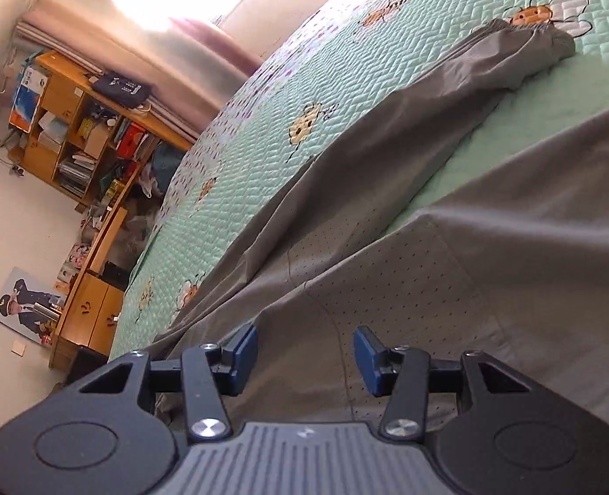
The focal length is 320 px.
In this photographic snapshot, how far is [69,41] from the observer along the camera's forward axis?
1615 mm

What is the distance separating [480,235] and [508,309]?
0.127ft

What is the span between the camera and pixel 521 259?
0.419 ft

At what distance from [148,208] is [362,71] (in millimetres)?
2264

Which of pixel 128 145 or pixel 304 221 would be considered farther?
pixel 128 145

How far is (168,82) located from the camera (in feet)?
6.504

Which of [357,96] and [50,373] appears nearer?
[357,96]

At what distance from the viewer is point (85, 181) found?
2144 millimetres

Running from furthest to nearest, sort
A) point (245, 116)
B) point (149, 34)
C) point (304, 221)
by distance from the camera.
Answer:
point (149, 34) → point (245, 116) → point (304, 221)

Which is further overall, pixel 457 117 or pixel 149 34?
pixel 149 34

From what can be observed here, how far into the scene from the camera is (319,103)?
477 millimetres

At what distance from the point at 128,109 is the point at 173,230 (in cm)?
162.9

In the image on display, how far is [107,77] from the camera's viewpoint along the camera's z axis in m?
1.797

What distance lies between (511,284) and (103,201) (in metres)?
2.561

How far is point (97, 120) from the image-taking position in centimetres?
195.5

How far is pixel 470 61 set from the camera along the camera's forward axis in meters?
0.188

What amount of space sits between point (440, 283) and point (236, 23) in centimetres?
242.9

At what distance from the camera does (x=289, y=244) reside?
299 millimetres

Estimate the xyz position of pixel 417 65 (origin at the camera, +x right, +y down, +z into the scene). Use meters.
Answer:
(0.125, -0.203, 0.310)

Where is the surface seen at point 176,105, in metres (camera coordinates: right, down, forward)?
(-0.928, -1.037, 2.096)

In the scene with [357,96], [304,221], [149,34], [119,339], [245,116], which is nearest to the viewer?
[304,221]

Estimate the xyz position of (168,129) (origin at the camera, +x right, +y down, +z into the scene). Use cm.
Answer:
(-97.1, -84.5, 209.9)

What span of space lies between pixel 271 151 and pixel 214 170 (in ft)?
1.110
